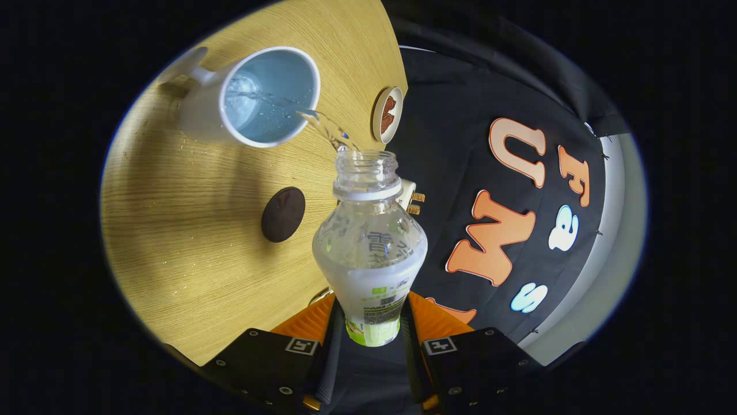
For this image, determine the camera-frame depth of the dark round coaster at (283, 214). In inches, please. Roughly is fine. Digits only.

12

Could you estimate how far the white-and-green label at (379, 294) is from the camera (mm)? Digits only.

86

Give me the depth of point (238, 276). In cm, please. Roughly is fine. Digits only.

24

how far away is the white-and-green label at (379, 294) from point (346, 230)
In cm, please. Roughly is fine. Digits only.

4

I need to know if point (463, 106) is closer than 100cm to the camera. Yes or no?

yes

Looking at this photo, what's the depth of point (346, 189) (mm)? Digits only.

77

